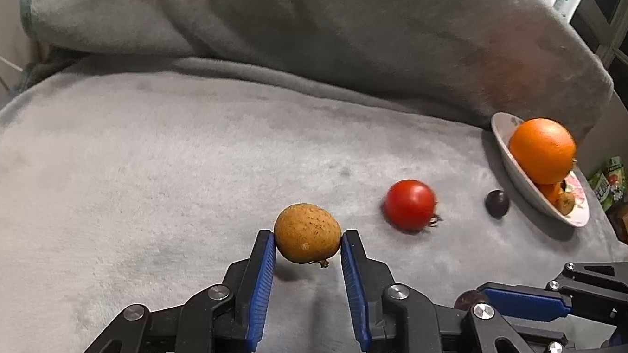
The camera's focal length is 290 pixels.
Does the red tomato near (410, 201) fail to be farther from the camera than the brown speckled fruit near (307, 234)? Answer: no
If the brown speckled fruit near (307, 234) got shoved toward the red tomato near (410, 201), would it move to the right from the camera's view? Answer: yes
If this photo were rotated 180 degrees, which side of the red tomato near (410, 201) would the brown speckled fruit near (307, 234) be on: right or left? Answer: right
